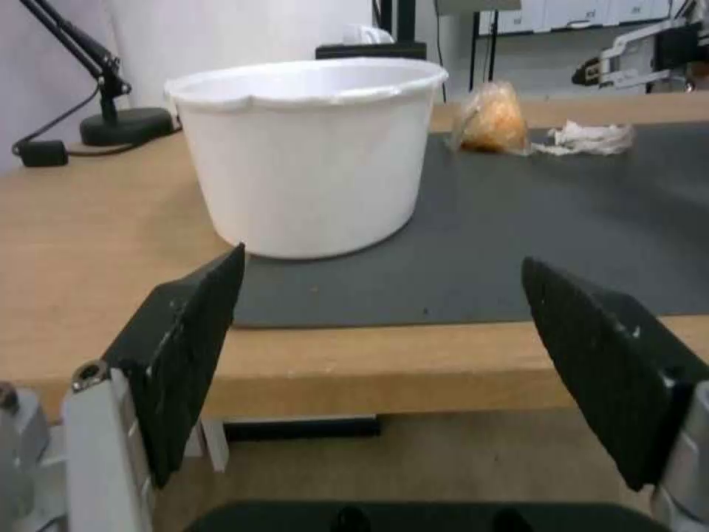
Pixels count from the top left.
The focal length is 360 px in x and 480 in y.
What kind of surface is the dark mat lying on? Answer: A light wooden tabletop
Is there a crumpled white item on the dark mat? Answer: Yes, a crumpled white item is lying near the back of the mat.
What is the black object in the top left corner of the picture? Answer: It is a desk lamp with a jointed arm and a round base.
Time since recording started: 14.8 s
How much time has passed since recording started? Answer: 14.8 seconds have passed since recording started.
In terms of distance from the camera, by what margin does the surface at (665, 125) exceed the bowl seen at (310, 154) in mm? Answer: 286 mm
